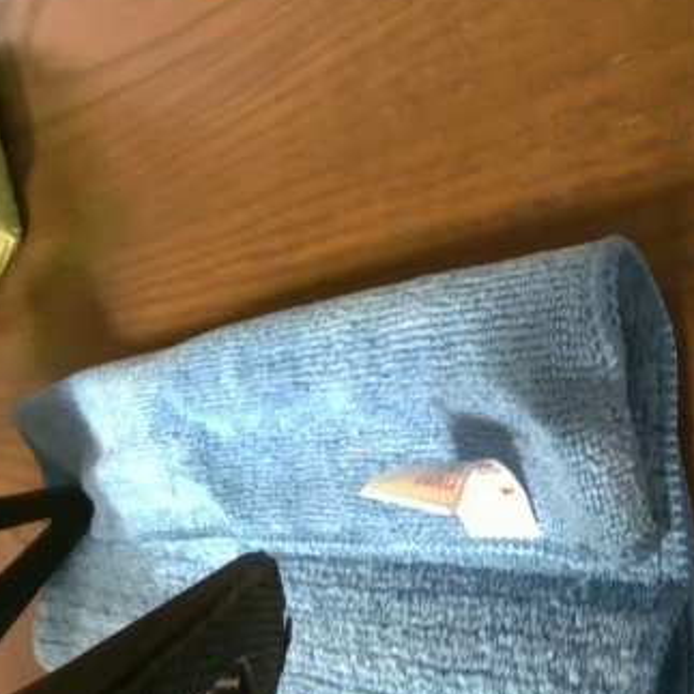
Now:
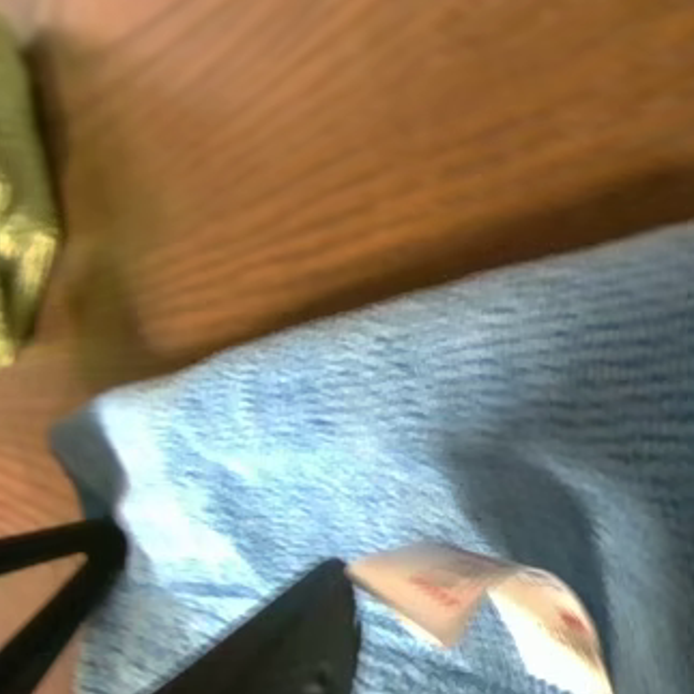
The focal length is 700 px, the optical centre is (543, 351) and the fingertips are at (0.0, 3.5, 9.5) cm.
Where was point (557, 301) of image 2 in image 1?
[473, 299]
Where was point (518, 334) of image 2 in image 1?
[449, 319]
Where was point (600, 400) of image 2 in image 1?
[504, 361]
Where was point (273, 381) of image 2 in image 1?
[257, 353]
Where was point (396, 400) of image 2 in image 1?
[361, 364]
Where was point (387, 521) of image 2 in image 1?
[346, 457]
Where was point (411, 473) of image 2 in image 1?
[369, 416]
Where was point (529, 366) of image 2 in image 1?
[458, 340]
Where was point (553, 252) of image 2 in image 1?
[468, 264]
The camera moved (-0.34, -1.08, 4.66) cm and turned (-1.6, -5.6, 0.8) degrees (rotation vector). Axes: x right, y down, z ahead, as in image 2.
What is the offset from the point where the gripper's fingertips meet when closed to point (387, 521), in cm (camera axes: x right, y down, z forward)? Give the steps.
Match in image 1: (346, 457)
Lens distortion: small
With the camera's turn undone = (346, 457) rotated by (1.6, 5.6, -0.8) degrees = (420, 437)
Shift in y = 437 - 521 = -84 px
Pixels from centre = 437 - 351 = 86 px
Depth = (focal length * move down - pixels from centre * move ahead) / shift = (700 * (-1.08) - 86 * 4.66) / (-84) = (-756 - 400.76) / (-84) = -1156.76 / (-84) = 13.8 cm
Right of the camera = (x - centre x) * depth / focal length = (387 - 543) * 13.8 / 700 = -3.1 cm
Down from the camera = (y - centre y) * depth / focal length = (521 - 351) * 13.8 / 700 = 3.4 cm
From the fingertips = (right, down, depth) - fingertips = (-3.1, 3.4, 13.8) - (0.0, 3.5, 9.5) = (-3.1, -0.1, 4.3) cm
Between the fingers? no
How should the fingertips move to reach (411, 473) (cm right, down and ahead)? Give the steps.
Match in image 1: (369, 416)
Lens distortion: small
With the camera's turn undone = (369, 416) rotated by (1.6, 5.6, -0.8) degrees = (441, 397)
Shift in y = 397 - 473 = -76 px
Pixels from centre = 397 - 351 = 46 px
Depth = (focal length * move down - pixels from centre * move ahead) / shift = (700 * (-1.08) - 46 * 4.66) / (-76) = (-756 - 214.36) / (-76) = -970.36 / (-76) = 12.8 cm
Right of the camera = (x - centre x) * depth / focal length = (411 - 543) * 12.8 / 700 = -2.4 cm
Down from the camera = (y - centre y) * depth / focal length = (473 - 351) * 12.8 / 700 = 2.2 cm
From the fingertips = (right, down, depth) - fingertips = (-2.4, 2.2, 12.8) - (0.0, 3.5, 9.5) = (-2.4, -1.3, 3.3) cm
Between the fingers? no
